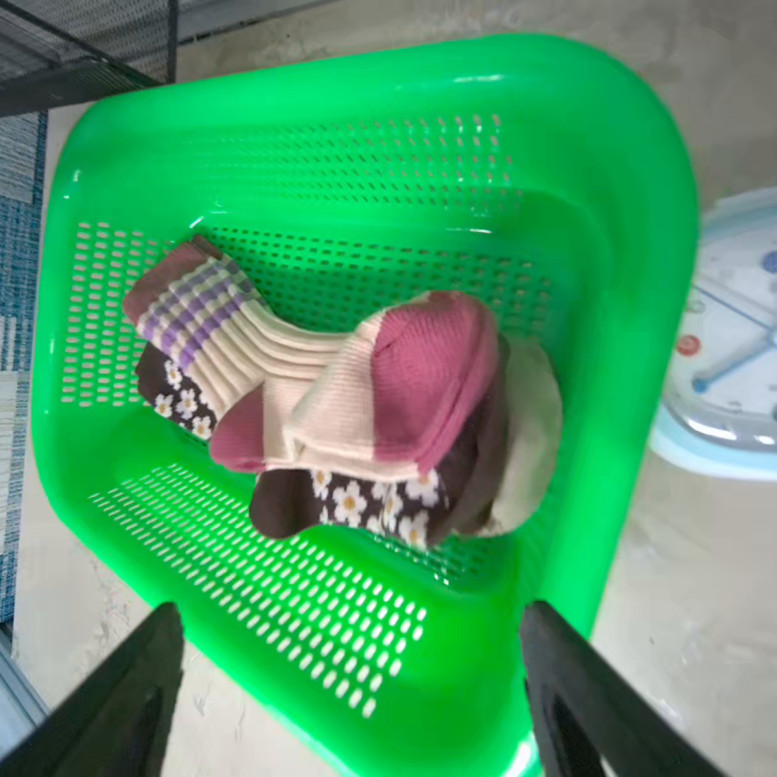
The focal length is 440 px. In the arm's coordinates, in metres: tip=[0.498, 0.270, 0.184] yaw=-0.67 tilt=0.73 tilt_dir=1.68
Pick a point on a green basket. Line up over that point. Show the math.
Green basket: pixel (485, 168)
Going straight down, the gripper lands at: (481, 526)
Gap right in the picture ≈ -0.002 m
Gap up in the picture ≈ 0.143 m
Picture right, in the arm's axes = (cos(yaw), sin(yaw)) = (cos(-0.67), sin(-0.67)) = (0.784, -0.621)
Picture up, in the arm's axes = (-sin(yaw), cos(yaw)) = (0.621, 0.784)
Move = gap right * picture right + gap up * picture up = -0.002 * (0.784, -0.621) + 0.143 * (0.621, 0.784) = (0.087, 0.113) m
Goal = tip + move = (0.498, 0.270) + (0.087, 0.113) = (0.585, 0.383) m
Length of the move = sqrt(0.087^2 + 0.113^2) = 0.143 m
Lined up to begin with (within 0.02 m)? 0.143 >= 0.02, so no
